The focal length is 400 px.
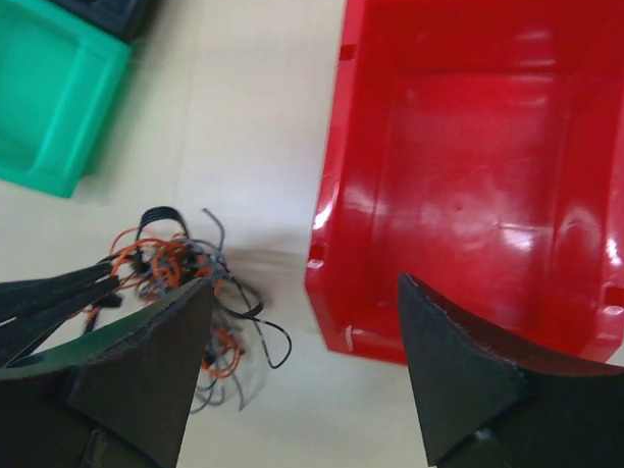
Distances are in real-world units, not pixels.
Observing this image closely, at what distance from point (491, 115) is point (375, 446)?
0.674 ft

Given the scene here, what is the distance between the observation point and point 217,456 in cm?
27.7

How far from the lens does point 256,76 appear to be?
0.282 metres

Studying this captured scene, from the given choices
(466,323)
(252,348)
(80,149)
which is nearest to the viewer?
(466,323)

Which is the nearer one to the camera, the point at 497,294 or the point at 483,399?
the point at 483,399

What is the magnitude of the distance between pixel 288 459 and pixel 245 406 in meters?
0.044

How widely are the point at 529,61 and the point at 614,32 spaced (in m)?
0.050

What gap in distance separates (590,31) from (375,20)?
0.303ft

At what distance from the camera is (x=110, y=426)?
7.8 cm

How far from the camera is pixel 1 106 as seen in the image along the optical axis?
35.9 centimetres

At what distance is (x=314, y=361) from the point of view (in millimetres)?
257

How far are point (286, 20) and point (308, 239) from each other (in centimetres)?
15.2

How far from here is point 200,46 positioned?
299 millimetres

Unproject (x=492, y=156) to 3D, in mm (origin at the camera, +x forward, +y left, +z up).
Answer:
(224, -102, 44)

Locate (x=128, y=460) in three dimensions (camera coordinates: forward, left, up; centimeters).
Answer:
(8.6, 3.9, -4.8)

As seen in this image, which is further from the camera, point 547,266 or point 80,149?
point 80,149

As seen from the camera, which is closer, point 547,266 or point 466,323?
point 466,323

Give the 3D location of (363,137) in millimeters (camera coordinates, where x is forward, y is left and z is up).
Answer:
(198, -25, 48)

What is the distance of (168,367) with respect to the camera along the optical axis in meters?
0.108

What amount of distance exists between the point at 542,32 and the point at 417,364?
161 millimetres

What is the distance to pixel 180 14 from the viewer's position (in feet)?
1.005

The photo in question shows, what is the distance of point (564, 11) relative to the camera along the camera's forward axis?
0.164 meters

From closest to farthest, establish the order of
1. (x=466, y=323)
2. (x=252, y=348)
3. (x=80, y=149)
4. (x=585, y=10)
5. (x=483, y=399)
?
(x=483, y=399)
(x=466, y=323)
(x=585, y=10)
(x=252, y=348)
(x=80, y=149)
